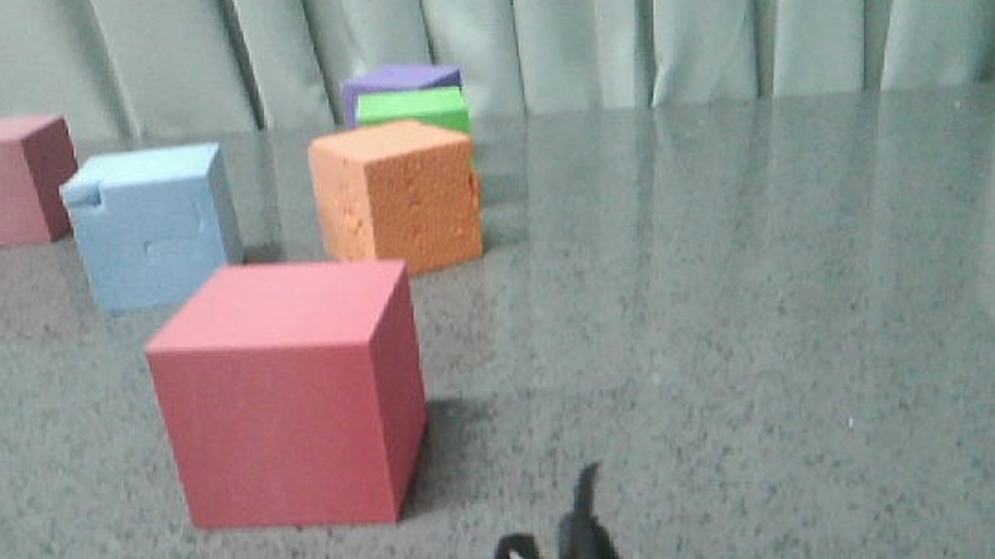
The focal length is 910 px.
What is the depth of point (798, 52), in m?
0.747
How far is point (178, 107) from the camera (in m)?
0.756
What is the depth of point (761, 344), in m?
0.360
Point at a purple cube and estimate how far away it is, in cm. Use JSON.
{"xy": [394, 78], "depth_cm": 60.3}
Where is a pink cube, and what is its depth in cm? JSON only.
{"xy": [13, 163], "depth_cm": 51.1}
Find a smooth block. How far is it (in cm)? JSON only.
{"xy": [288, 369], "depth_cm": 24.8}
